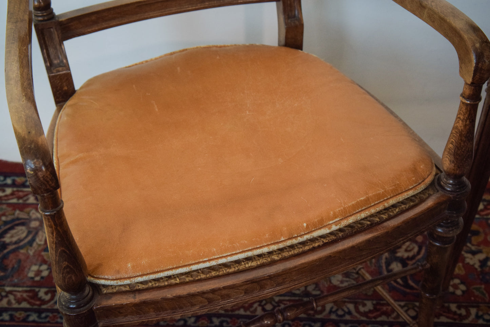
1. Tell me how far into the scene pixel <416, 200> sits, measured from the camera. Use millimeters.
856 millimeters.
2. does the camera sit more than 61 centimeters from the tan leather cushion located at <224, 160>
Yep.
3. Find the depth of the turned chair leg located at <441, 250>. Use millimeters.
912 millimeters.
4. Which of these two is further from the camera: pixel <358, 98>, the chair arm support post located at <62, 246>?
Pixel <358, 98>.
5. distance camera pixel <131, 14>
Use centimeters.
101.9 centimeters.
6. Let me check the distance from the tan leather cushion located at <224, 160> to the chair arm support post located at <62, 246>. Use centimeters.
22.4 centimeters.
